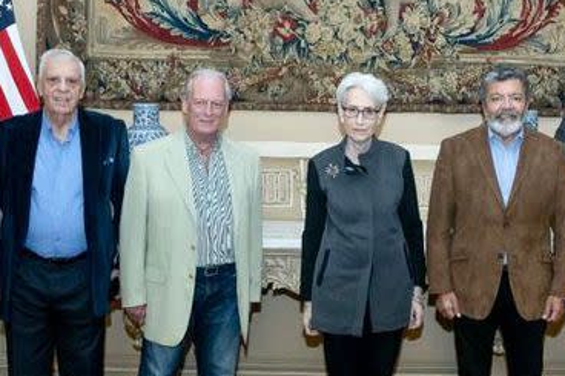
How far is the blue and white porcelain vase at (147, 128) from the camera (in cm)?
432.0
